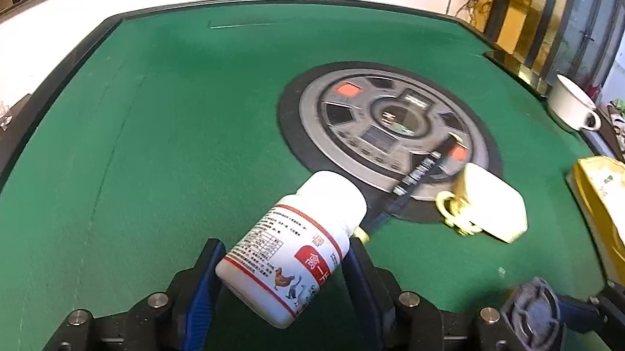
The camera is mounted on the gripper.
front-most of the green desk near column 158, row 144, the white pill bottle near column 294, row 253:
The white pill bottle.
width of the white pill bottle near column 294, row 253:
32 mm.
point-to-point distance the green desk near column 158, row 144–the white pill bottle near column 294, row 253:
172 mm.
